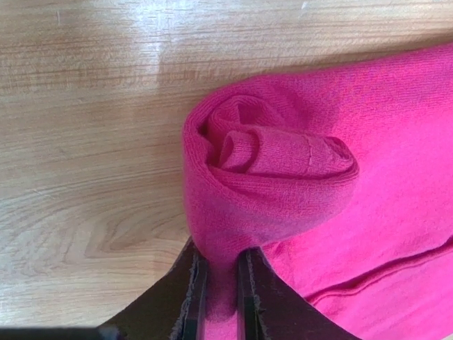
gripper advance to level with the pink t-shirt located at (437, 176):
0.04 meters
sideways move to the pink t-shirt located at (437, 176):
Right: 0.09 meters
